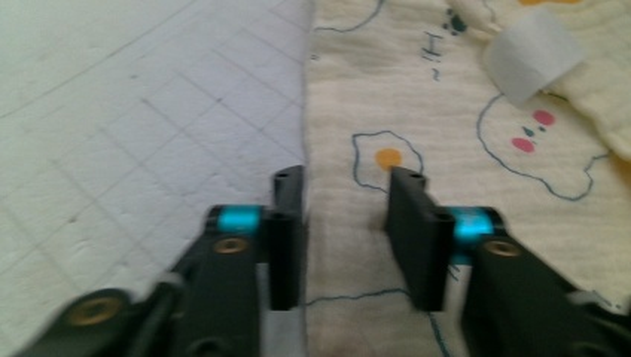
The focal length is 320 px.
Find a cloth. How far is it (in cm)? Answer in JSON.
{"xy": [408, 109], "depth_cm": 12.8}
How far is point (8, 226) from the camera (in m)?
0.11
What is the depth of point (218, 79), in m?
0.14
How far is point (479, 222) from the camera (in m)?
0.08
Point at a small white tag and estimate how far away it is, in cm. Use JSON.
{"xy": [533, 52], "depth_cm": 12.4}
